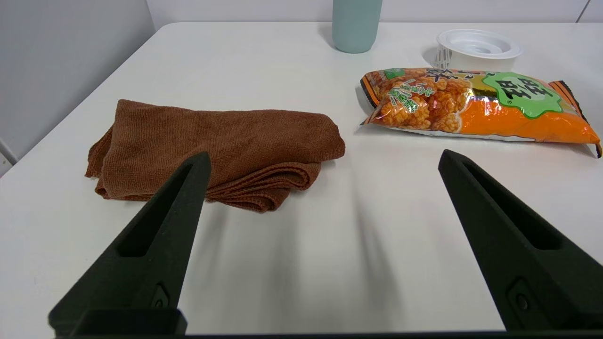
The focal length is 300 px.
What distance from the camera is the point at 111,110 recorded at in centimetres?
33.3

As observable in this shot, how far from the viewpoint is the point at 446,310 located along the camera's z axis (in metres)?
0.172

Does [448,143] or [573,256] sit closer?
[573,256]

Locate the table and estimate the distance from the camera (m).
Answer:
(292, 263), 0.194 m

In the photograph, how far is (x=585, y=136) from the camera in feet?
0.874

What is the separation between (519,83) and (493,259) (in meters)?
0.274

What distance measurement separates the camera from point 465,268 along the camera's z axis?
0.192 m

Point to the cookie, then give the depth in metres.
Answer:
(476, 106), 0.271 metres

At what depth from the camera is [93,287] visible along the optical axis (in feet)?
0.215

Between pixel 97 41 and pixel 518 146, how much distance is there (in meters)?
0.510

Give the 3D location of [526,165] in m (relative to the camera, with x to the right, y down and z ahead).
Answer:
(0.196, -0.007, 0.267)

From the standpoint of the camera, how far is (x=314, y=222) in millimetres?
219

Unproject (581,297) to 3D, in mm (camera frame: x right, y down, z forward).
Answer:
(58, 26, 63)

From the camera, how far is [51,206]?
229mm

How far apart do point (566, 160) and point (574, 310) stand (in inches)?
11.04

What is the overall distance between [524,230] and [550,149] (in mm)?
266

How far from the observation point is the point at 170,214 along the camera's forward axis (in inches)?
3.38

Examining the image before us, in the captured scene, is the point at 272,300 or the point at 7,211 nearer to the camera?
the point at 272,300

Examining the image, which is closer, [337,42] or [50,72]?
[50,72]
